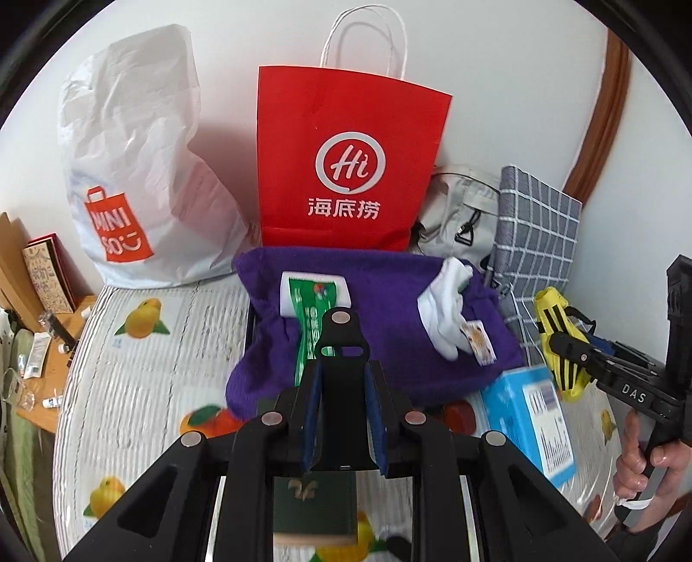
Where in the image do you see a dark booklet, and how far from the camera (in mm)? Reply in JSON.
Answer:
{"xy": [315, 505], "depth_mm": 146}

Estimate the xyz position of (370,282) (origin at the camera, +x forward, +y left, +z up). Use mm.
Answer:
(377, -41, 26)

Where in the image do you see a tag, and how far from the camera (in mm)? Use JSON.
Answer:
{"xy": [480, 343], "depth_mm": 309}

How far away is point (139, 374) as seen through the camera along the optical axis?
0.771 ft

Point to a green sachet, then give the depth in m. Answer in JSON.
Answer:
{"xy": [309, 315], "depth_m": 0.282}

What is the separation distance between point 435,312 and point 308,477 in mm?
243

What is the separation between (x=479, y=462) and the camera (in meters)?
0.062

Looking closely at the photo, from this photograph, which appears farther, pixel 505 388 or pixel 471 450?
pixel 505 388

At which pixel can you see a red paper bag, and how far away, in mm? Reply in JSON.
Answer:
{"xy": [350, 164], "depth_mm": 294}

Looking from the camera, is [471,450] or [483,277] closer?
[471,450]

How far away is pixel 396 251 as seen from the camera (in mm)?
412

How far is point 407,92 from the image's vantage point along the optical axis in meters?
0.228

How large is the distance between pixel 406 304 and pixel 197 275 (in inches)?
11.29

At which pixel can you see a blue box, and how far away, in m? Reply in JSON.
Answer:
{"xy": [532, 428], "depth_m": 0.204}

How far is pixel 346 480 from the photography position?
163 millimetres

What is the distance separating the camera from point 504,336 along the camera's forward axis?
32.1cm

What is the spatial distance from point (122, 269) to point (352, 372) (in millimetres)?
339

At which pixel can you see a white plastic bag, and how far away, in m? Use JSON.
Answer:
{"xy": [138, 173], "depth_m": 0.173}

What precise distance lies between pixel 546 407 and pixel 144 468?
0.439m

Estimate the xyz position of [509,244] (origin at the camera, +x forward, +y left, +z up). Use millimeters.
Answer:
(329, -246, 83)

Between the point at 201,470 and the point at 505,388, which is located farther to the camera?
the point at 505,388

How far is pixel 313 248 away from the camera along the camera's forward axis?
1.178 ft

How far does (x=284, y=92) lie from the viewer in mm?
216
